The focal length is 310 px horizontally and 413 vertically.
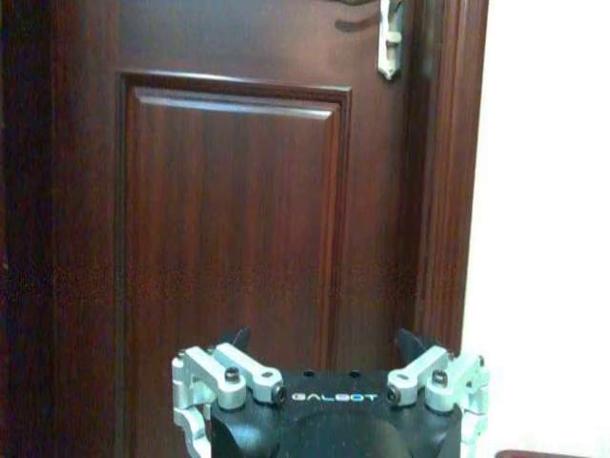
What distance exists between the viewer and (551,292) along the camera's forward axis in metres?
0.527

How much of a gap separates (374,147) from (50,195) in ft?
2.040

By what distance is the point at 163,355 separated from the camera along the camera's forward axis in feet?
2.030

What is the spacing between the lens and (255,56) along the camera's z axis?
588 mm

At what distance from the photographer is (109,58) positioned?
1.897 feet

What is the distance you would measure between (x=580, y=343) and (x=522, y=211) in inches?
7.99

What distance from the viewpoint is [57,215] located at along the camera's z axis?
0.585m

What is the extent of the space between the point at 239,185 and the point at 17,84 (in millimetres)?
380

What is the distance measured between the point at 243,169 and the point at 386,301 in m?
0.346

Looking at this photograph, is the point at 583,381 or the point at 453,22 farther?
the point at 583,381

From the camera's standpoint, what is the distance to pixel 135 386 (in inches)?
24.43

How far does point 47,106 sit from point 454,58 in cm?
72.0

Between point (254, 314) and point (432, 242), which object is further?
point (254, 314)

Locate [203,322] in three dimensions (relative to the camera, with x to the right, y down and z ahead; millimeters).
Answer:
(-216, 138, 617)

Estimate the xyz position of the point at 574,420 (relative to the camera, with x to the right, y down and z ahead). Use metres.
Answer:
(0.461, 0.247, 0.536)

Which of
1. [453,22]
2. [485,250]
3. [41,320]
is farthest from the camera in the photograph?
[41,320]

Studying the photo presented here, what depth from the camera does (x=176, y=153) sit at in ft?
1.951

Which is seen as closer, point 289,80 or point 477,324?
point 477,324

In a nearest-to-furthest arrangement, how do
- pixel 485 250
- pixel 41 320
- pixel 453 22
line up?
1. pixel 453 22
2. pixel 485 250
3. pixel 41 320

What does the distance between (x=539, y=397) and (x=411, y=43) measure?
1.742 ft

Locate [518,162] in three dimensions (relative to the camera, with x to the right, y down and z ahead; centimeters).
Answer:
(35.0, -8.7, 51.7)

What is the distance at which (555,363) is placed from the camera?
0.532 meters

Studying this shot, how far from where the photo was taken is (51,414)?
602 millimetres
